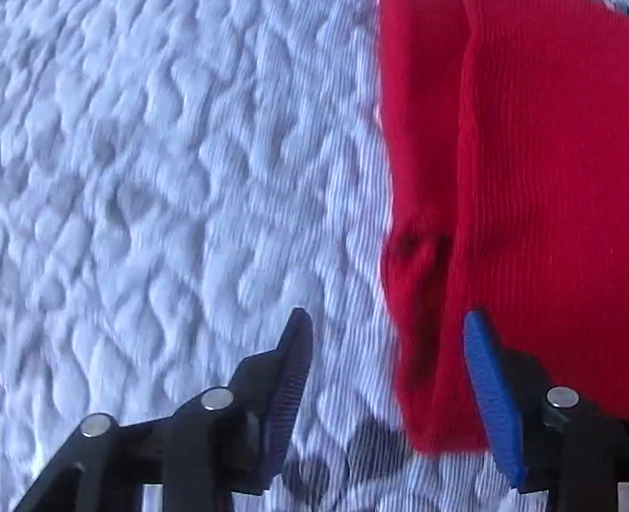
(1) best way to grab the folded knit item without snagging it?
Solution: Pinch a folded edge gently
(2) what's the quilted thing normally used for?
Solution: Covering a bed
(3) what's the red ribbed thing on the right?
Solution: It's a folded piece of red knit fabric, probably a garment.
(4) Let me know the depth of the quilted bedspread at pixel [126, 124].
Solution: 17.4 cm
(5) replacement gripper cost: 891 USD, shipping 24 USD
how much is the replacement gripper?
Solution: 891 USD
